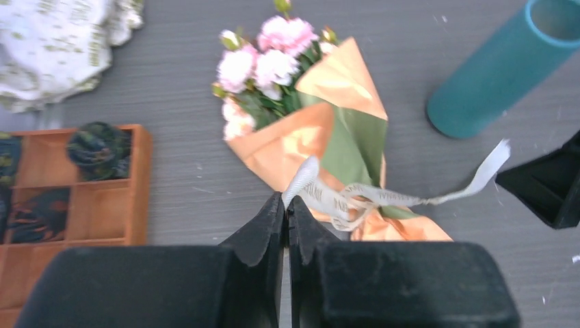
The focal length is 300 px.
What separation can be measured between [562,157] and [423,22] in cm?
42.5

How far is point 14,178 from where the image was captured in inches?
16.84

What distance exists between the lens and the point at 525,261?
0.44 meters

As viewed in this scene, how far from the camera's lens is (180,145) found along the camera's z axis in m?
0.49

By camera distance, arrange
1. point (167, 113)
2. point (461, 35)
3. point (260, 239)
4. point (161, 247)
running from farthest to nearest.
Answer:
point (461, 35), point (167, 113), point (260, 239), point (161, 247)

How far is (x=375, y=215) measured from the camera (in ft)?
1.35

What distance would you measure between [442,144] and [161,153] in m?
0.47

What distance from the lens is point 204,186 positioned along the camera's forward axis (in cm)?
47.5

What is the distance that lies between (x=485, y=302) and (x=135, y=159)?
1.578ft

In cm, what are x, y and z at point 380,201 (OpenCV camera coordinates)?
(12.4, 4.8, 40.3)

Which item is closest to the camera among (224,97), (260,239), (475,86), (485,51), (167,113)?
(260,239)

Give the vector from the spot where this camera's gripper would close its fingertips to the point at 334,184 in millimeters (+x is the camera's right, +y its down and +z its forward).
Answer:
(58, 5, 214)

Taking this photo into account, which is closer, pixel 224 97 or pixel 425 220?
pixel 425 220

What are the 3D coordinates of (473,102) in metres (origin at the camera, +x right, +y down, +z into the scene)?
(0.253, -0.087, 0.403)

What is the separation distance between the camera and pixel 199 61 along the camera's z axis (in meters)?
0.54

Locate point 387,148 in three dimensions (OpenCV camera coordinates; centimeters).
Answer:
(16.2, -2.9, 49.0)

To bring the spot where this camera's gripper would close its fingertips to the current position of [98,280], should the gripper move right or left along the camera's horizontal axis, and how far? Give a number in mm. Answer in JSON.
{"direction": "left", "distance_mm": 18}

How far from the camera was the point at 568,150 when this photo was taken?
0.728ft

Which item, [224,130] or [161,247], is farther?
[224,130]

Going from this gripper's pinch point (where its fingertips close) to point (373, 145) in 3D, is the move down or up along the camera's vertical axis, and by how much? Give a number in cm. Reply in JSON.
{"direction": "up", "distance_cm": 4.6}

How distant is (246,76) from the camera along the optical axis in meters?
0.43

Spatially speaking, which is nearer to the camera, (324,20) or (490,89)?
(490,89)

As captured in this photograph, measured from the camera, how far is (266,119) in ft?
1.47

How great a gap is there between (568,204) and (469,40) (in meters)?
0.44

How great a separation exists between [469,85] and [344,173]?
0.21 meters

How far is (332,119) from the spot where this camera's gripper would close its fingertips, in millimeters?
233

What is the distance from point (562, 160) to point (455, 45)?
394 millimetres
